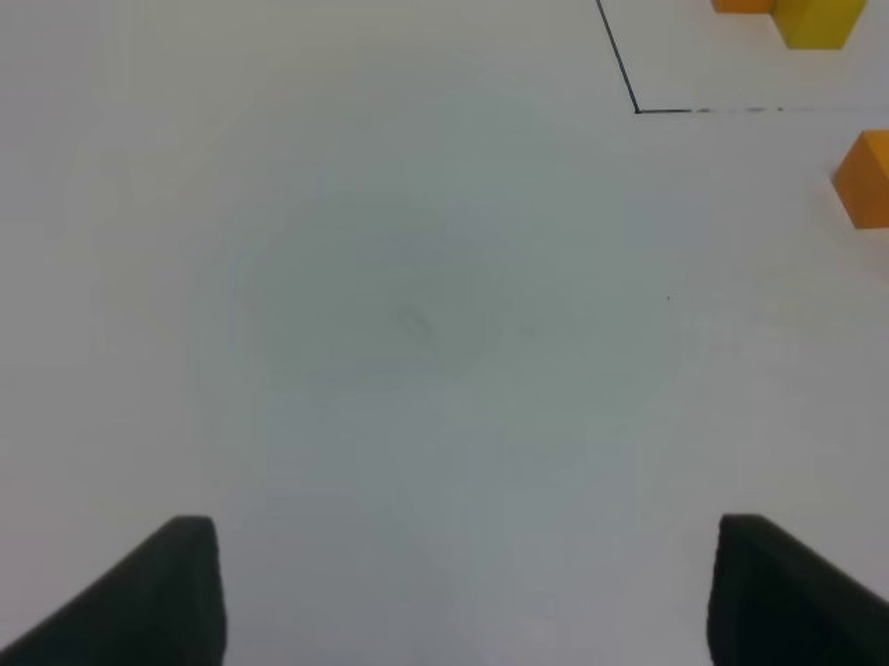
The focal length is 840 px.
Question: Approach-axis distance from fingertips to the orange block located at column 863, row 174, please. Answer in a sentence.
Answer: Moving straight along its axis, the tool tip reaches the level of the orange block located at column 863, row 174 after 36 cm.

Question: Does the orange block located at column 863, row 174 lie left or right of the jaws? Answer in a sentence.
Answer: To line up with the orange block located at column 863, row 174, the gripper must shift right.

